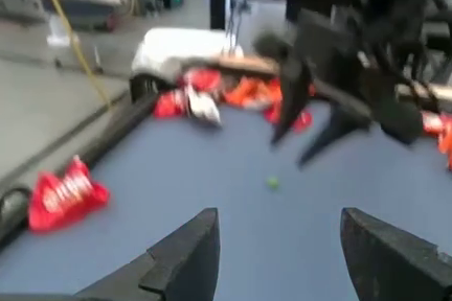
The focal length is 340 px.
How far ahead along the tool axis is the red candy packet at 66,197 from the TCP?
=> 22 cm.
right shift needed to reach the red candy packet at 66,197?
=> No.
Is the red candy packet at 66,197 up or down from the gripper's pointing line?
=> Down.
